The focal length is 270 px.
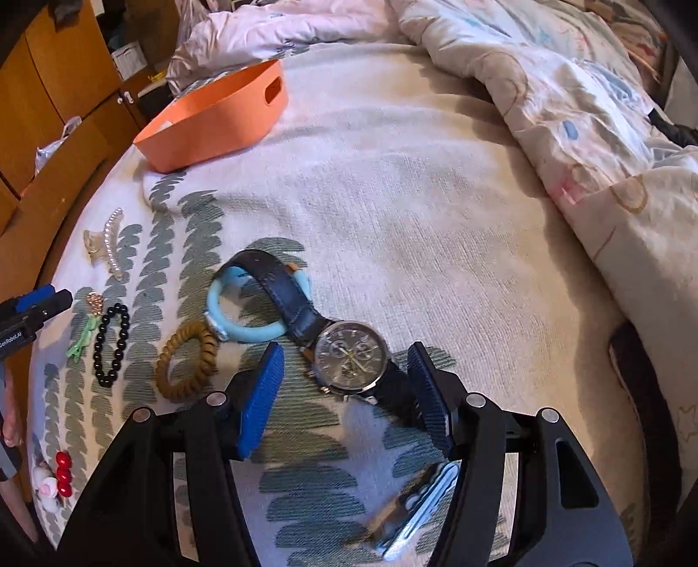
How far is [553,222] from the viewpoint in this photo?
0.524 feet

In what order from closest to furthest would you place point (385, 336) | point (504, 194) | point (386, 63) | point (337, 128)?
point (385, 336) → point (504, 194) → point (337, 128) → point (386, 63)

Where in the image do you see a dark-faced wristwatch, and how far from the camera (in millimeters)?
(351, 353), 128 millimeters

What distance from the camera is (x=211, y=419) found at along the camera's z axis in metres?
0.063

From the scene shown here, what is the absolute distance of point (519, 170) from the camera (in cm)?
19.0

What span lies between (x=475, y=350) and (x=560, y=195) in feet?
0.474

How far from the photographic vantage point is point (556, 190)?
15.6 cm

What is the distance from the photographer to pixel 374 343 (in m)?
0.130

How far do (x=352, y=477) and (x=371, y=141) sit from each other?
257 millimetres

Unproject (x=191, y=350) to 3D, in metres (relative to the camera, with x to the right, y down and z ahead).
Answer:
(-0.100, 0.046, 0.152)

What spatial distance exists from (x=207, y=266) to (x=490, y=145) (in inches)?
10.47

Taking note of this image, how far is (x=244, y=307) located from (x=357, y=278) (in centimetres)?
7.1

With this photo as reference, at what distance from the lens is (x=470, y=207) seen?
0.180 meters

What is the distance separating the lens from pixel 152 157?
0.824 feet

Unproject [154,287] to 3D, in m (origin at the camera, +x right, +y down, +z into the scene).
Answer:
(-0.165, 0.006, 0.193)

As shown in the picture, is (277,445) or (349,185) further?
(349,185)

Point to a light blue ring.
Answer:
(249, 313)

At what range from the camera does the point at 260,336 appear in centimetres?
13.3

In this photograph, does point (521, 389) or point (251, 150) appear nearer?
point (521, 389)
